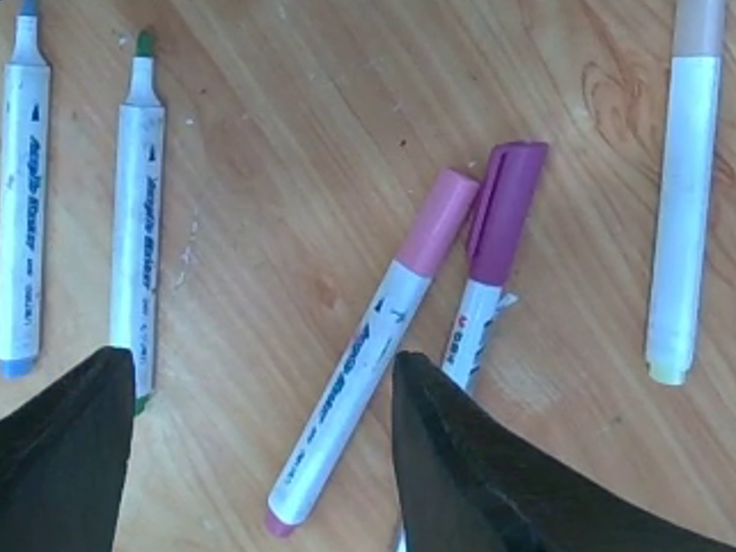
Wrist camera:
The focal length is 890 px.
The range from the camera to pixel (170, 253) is 0.262 m.
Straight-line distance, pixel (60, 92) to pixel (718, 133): 0.188 m.
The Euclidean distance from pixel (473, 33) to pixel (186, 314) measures 0.117 m.
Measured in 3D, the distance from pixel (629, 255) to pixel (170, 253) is 0.134 m.
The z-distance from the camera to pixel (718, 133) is 0.258 m.
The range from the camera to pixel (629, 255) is 0.265 m.
